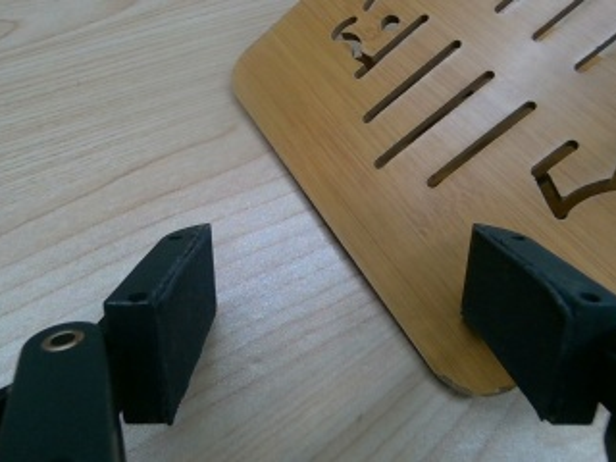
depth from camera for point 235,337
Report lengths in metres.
0.107
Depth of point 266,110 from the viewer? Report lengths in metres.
0.147
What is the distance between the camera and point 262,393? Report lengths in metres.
0.100
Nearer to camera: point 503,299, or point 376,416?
point 503,299
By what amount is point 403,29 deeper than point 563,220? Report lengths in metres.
0.042
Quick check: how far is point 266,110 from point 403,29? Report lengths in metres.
0.052
